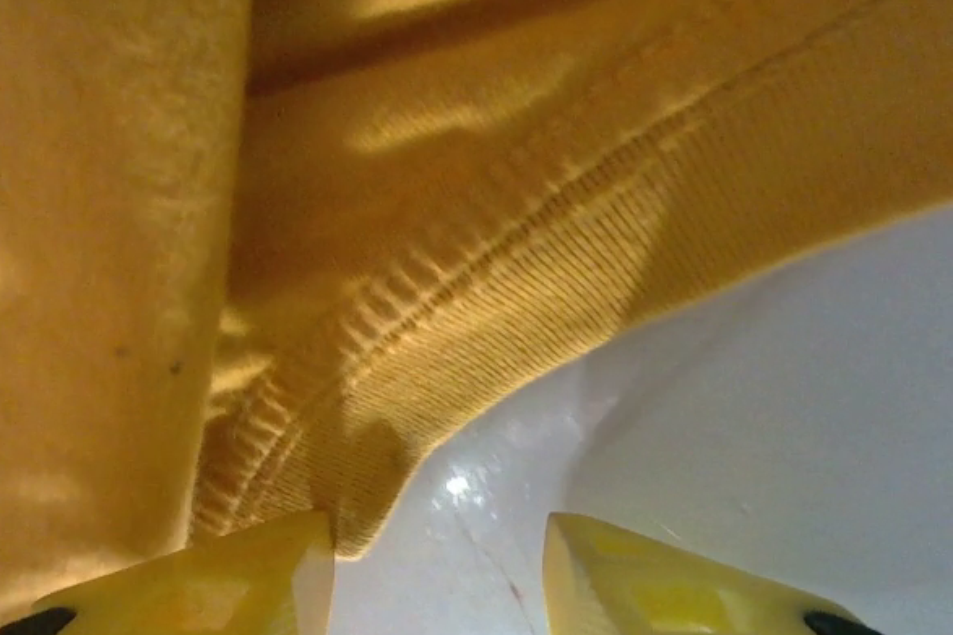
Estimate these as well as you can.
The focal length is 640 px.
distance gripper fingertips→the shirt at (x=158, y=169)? 6.3 centimetres.
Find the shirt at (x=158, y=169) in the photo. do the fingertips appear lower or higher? Lower.
